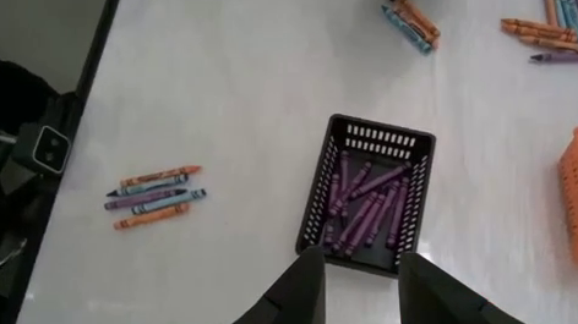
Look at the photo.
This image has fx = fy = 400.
- If this image were spun half a turn, would the gripper appear left of the teal crayon at (x=176, y=180)?
= yes
- When the black basket at (x=380, y=143) is dragged toward the photo's centre, which side of it leads, left or right?
= left
- In the horizontal range covered by the teal crayon at (x=176, y=180) and the purple crayon at (x=404, y=180), is the teal crayon at (x=176, y=180) at the left or right end?
= left
- If the photo were rotated 180 degrees, which side of the purple crayon at (x=404, y=180) would the orange crayon at (x=176, y=210) be on, right or left?
= right
